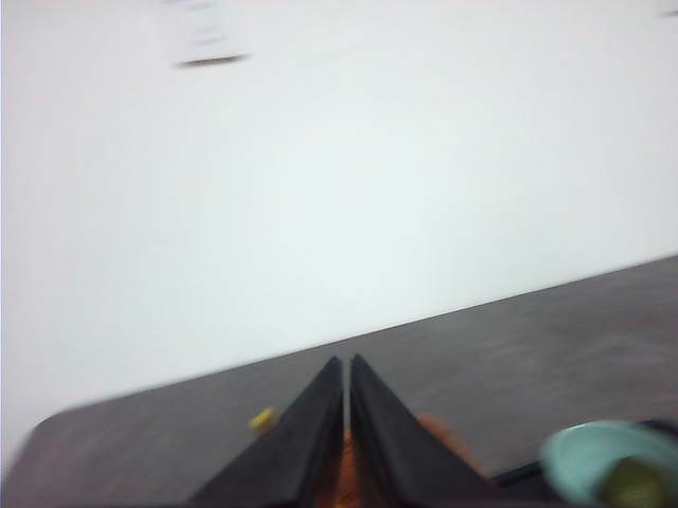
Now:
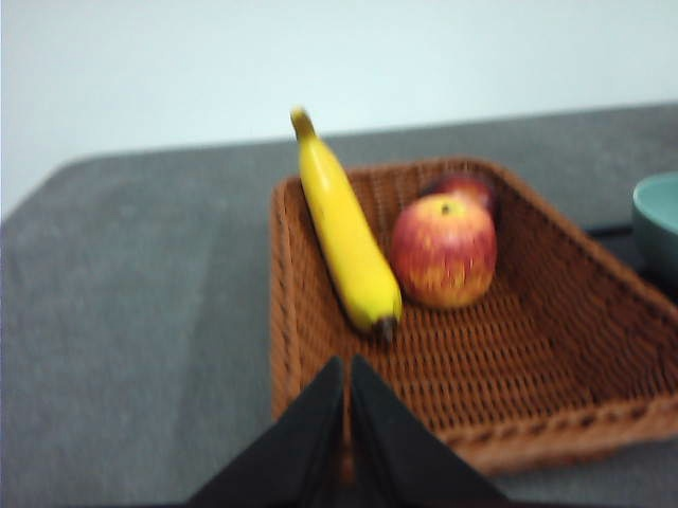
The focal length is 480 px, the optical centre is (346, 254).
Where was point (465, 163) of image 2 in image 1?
hidden
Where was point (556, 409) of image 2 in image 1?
out of view
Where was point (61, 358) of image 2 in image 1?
out of view
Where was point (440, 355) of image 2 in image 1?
out of view
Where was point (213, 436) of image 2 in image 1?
out of view
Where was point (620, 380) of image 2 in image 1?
out of view
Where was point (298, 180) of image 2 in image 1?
hidden
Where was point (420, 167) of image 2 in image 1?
hidden
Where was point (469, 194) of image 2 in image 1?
hidden
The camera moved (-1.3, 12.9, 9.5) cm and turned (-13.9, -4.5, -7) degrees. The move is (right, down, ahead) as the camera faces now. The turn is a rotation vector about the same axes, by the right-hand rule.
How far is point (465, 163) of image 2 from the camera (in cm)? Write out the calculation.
Same point in image 1: hidden, so can't triangulate
Depth ≈ 42.3 cm
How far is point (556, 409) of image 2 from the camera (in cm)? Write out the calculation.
Same point in image 1: out of view, so can't triangulate
Depth ≈ 25.7 cm
